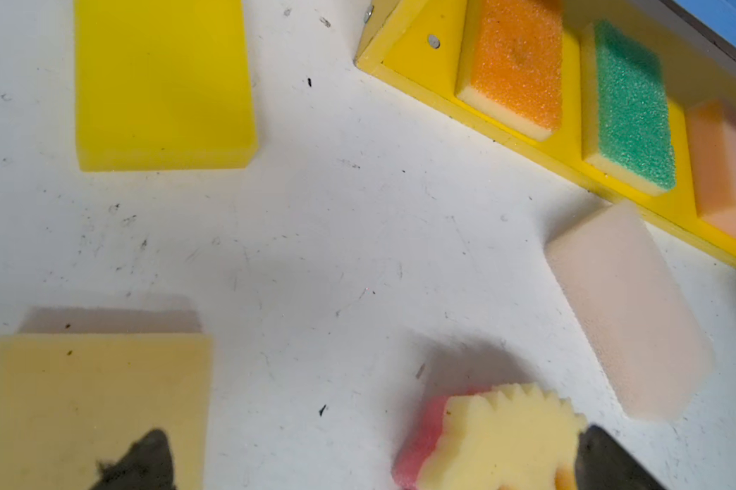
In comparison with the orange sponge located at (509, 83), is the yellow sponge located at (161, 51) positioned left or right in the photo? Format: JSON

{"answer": "left"}

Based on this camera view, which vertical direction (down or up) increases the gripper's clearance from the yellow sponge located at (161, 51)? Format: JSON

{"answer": "down"}

